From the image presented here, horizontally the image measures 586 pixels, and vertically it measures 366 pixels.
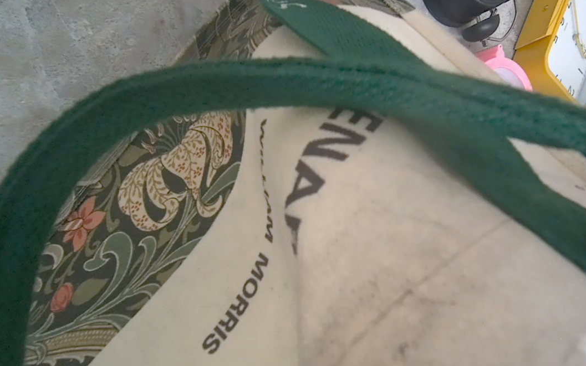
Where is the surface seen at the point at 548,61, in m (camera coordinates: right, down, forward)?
(0.306, -0.136, 0.419)

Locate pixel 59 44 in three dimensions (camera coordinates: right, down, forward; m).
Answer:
(-0.152, -0.085, 0.262)

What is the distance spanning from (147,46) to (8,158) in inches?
4.40

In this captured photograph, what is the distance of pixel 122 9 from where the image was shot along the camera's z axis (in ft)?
0.900

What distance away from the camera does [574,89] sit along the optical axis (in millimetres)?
444

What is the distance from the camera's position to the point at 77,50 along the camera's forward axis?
266mm

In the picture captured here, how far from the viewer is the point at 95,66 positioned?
27.0 cm

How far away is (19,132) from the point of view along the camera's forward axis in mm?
257

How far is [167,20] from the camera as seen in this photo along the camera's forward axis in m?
0.285

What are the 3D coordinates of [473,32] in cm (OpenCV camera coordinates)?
(19.7, -15.2, 38.9)

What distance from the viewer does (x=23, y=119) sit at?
257 mm

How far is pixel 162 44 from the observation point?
0.933ft

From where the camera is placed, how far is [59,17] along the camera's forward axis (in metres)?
0.262
